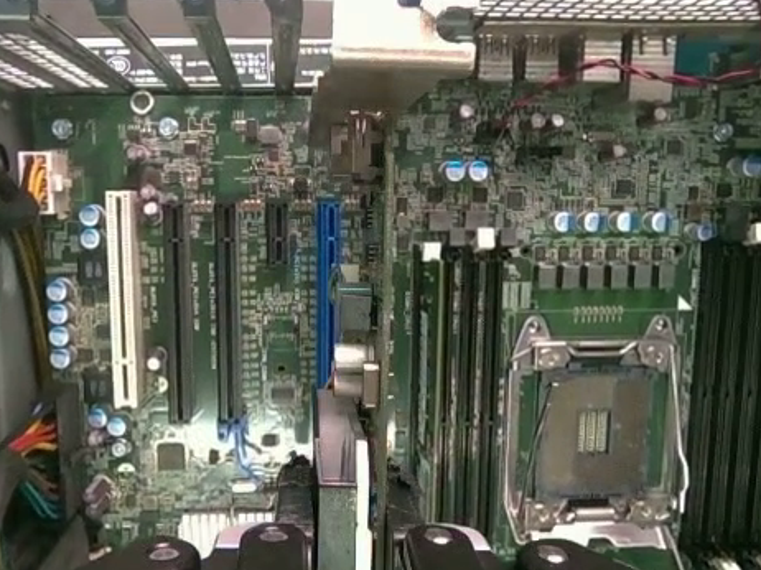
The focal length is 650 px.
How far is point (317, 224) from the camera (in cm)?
26.3
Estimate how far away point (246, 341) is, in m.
0.270
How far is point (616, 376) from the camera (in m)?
0.278
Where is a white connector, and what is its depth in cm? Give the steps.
Location: (122, 214)
Opposite edges: (120, 191), (129, 407)
Size in pixels = √((129 - 120)² + (407 - 191)²) = 216 px
Actual size ≈ 8.5 cm
Depth = focal length × actual size / size in pixels = 650 × 8.5 / 216 = 25.6 cm
